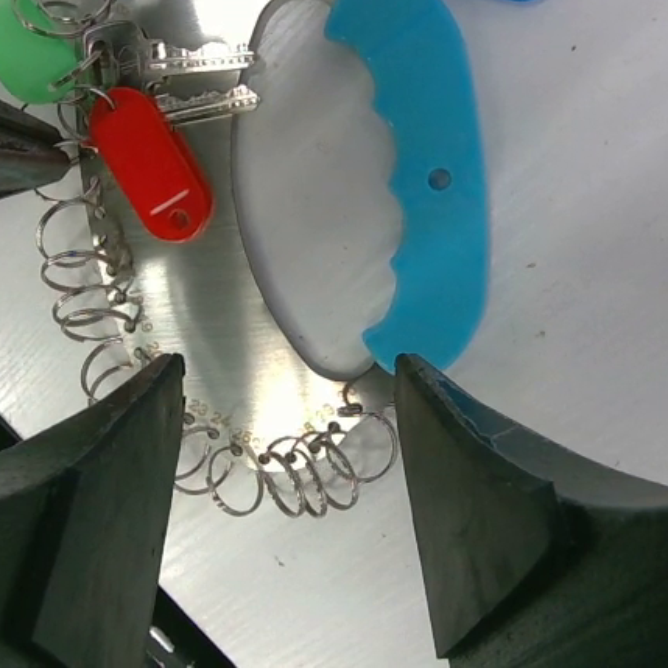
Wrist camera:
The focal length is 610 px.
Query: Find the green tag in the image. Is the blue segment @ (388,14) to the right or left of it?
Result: Right.
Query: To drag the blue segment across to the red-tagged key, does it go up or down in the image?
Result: Down.
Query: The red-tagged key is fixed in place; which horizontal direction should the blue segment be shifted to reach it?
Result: Left.
